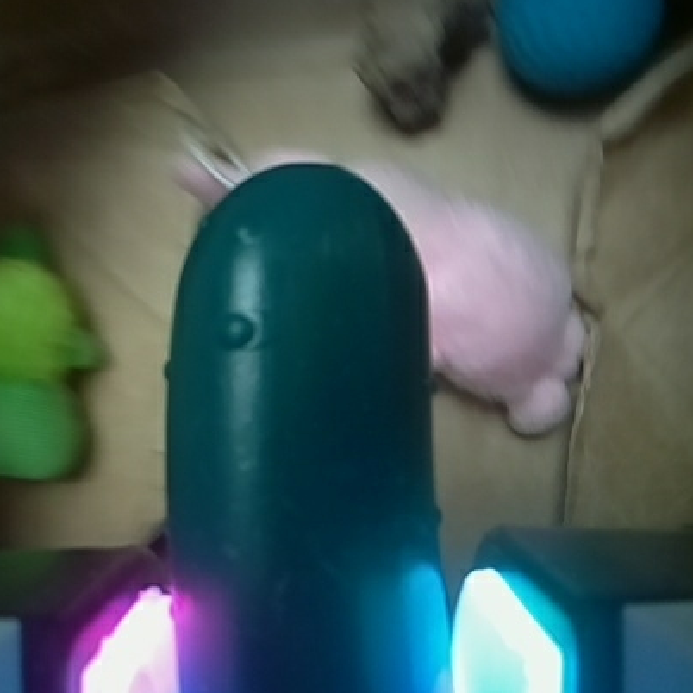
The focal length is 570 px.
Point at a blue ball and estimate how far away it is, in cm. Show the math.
Position in the image: (581, 23)
Opposite edges: (499, 31), (659, 31)
Span in the image = 659 - 499 = 160 px
Real span: about 3.9 cm
Distance from the camera = focal length * real span / span in the image = 570 * 3.9 / 160 = 13.9 cm
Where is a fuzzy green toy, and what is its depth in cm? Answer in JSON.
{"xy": [9, 333], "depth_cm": 15.4}
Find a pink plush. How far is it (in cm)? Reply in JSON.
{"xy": [507, 337], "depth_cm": 12.6}
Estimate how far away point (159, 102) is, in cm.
17.3
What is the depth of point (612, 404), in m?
0.154
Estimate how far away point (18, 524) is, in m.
0.183
